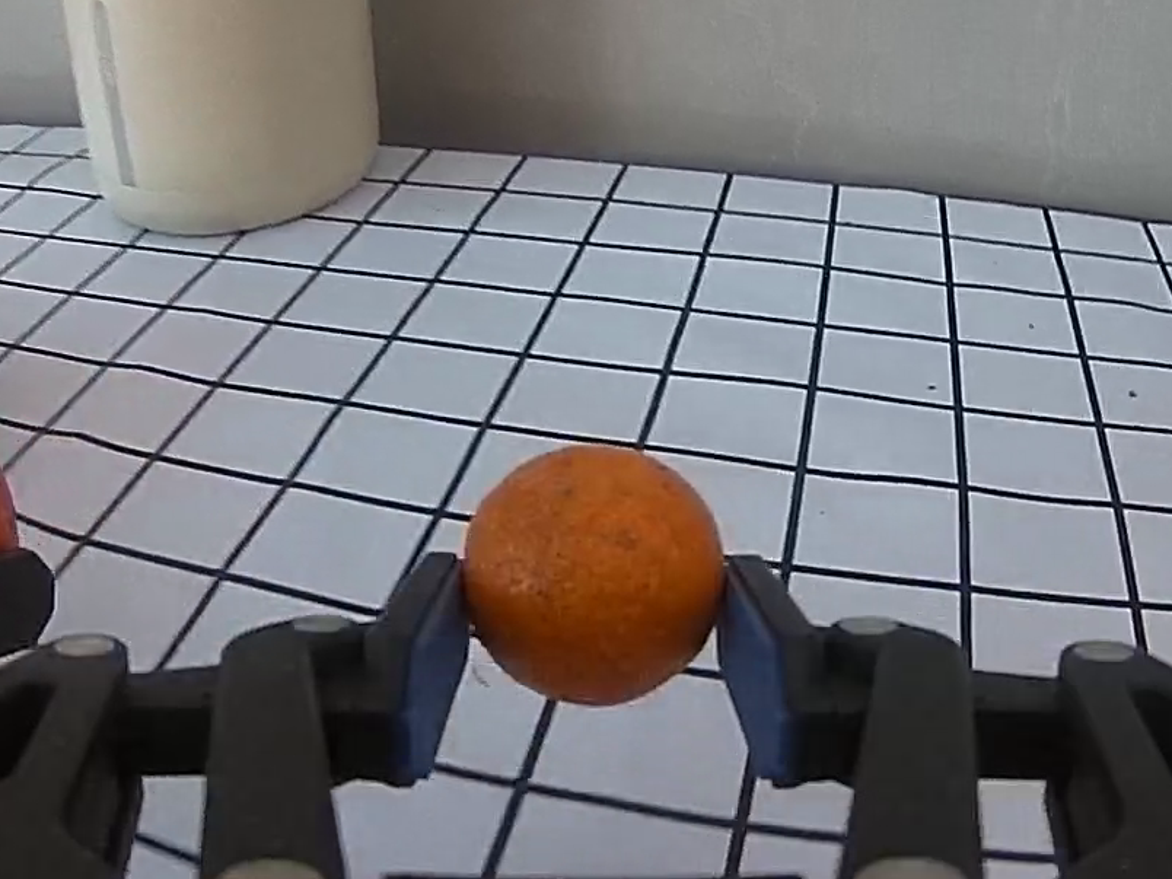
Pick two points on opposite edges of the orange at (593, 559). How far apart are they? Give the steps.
Actual span: about 3.4 cm
Endpoints: (575, 702), (608, 448)
Span in pixels = sqrt((608 - 575)^2 + (702 - 448)^2) = 256 px
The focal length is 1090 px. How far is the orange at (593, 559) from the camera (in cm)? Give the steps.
Distance = focal length * actual span / span in pixels = 1090 * 3.4 / 256 = 14.5 cm
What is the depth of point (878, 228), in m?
0.442
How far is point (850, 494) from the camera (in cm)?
30.1
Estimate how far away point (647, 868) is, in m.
0.203
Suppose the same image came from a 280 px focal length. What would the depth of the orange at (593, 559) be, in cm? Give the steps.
Distance = focal length * actual span / span in pixels = 280 * 3.4 / 256 = 3.7 cm
